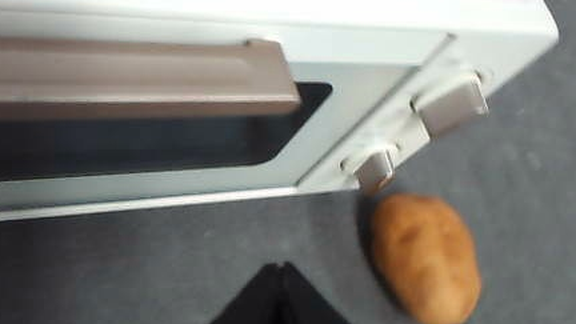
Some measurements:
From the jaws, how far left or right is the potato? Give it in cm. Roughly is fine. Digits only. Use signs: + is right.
9
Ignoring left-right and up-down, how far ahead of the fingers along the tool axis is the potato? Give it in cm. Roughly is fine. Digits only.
24
